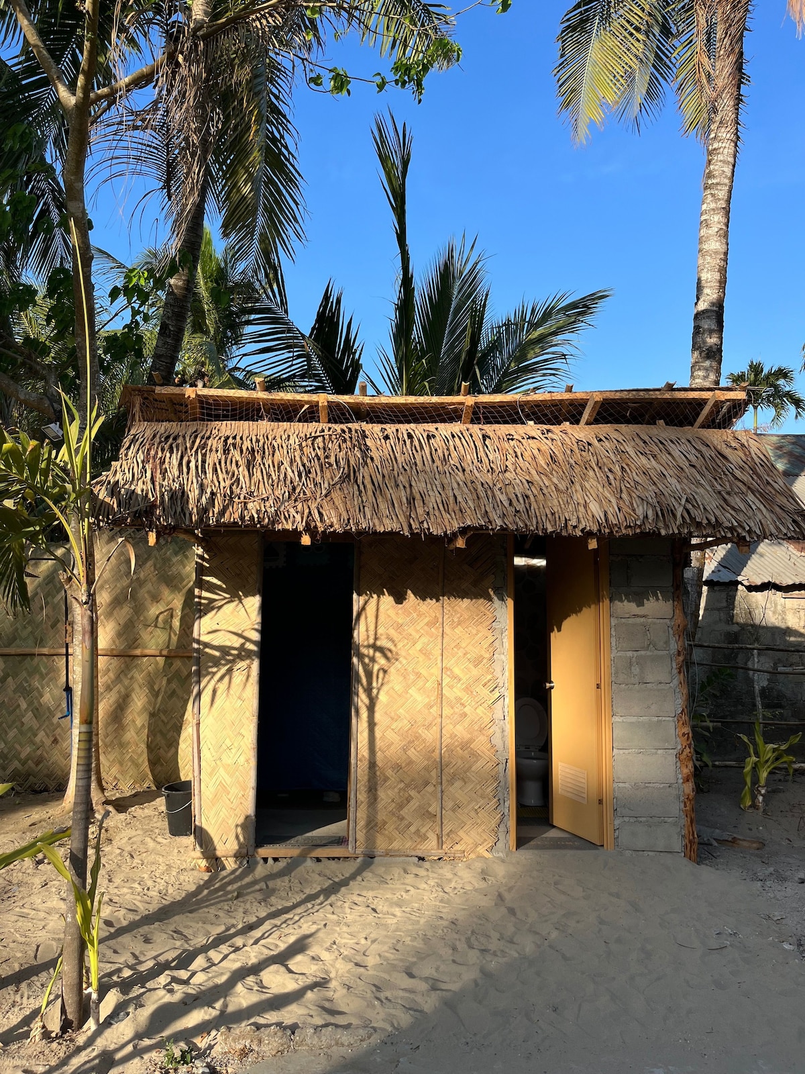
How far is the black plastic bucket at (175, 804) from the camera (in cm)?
471.9
